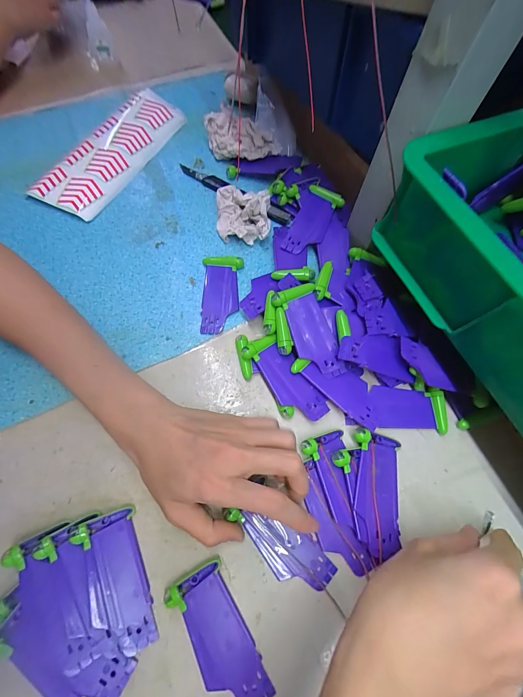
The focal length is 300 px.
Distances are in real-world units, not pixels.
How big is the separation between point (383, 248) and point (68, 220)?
348 millimetres

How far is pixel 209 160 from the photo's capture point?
39.4cm

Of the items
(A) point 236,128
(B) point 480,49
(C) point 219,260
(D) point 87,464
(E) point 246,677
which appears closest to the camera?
(B) point 480,49

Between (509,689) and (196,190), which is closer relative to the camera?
(509,689)

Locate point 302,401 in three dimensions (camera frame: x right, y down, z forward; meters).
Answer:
(0.037, 0.048, 0.267)

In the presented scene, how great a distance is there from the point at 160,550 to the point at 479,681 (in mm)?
205

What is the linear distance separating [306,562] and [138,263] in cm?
32.6

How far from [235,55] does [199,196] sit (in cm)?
27.9

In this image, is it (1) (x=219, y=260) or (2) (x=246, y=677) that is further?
(1) (x=219, y=260)

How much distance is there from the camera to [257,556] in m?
0.234

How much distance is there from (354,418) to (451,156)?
21.4cm

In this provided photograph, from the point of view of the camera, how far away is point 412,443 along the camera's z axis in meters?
0.268

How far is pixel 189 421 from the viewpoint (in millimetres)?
238

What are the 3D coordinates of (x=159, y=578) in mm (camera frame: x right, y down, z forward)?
(-77, 174, 226)

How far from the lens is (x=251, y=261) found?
340 mm

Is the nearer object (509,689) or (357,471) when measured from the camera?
(509,689)

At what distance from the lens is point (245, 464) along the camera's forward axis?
21.0cm

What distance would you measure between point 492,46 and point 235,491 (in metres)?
0.313

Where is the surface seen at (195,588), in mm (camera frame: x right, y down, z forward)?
(-48, 176, 220)

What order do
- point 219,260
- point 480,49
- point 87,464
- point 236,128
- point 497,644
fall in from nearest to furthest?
point 497,644 < point 480,49 < point 87,464 < point 219,260 < point 236,128

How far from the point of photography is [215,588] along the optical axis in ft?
0.727

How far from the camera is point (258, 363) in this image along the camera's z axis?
27.7 centimetres

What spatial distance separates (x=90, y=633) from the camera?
0.203 metres
